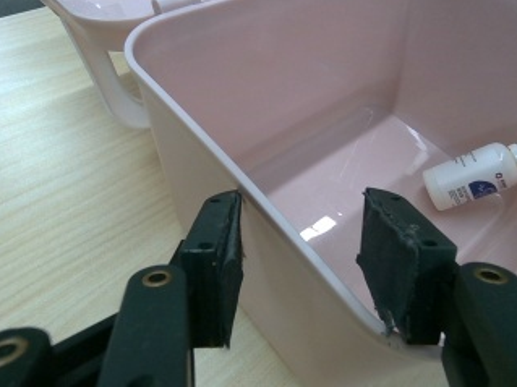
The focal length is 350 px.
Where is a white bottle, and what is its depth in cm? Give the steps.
Position in the image: (483, 172)
Endpoints: (492, 145), (506, 188)
Apparent size = √((506 − 492)² + (188 − 145)²) = 45 px
Physical size ≈ 2.9 cm
Depth = focal length × physical size ÷ apparent size = 350 × 2.9 ÷ 45 = 22.6 cm
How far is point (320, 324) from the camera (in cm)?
9.9
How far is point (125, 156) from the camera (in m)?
0.259
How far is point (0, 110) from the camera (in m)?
0.275
